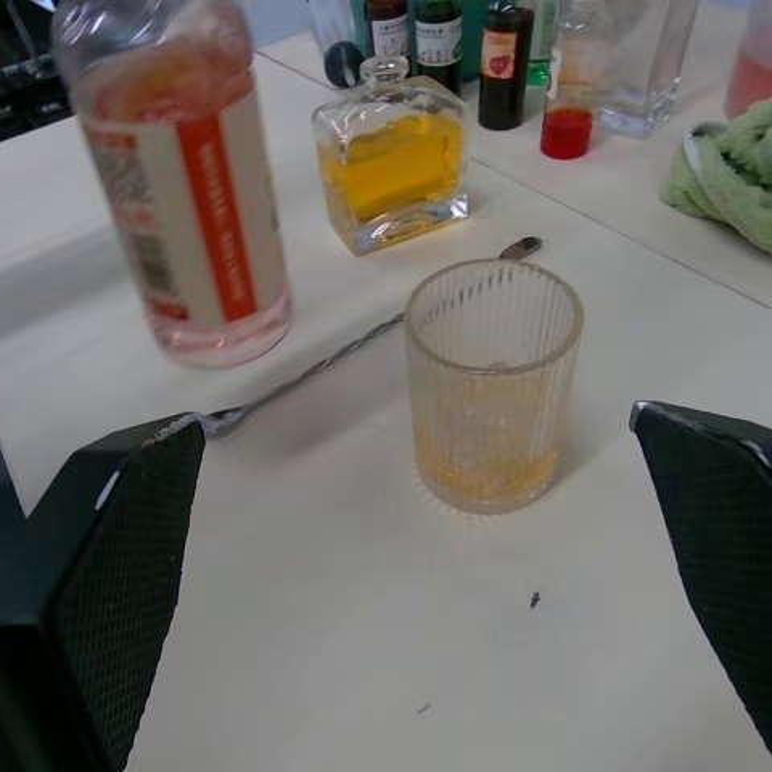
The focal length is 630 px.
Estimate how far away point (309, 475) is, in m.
0.314
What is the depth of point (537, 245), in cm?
42.4
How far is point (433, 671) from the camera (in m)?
0.243
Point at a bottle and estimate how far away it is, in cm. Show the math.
Position in the image: (441, 57)
Edge pixels: (417, 47), (460, 47)
Apparent size = 460 - 417 = 43 px
Actual size ≈ 3.8 cm
Distance = focal length * actual size / apparent size = 630 * 3.8 / 43 = 55.7 cm
